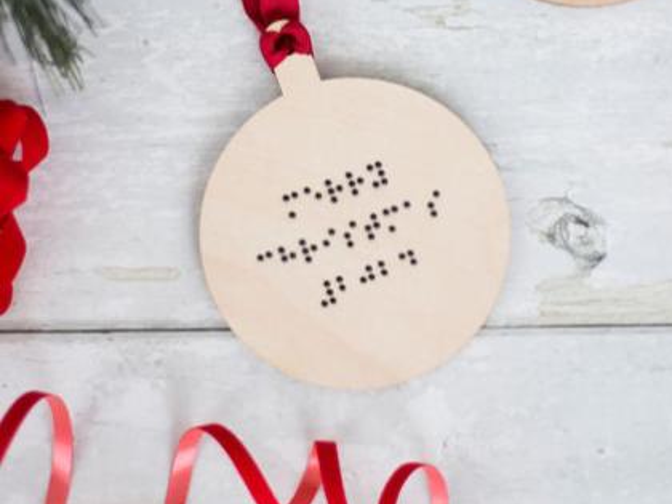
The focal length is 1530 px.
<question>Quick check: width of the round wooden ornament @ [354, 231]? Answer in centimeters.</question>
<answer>It's about 7.9 centimeters across.</answer>
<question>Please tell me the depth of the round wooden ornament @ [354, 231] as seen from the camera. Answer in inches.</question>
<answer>Close to 15.5 inches.</answer>
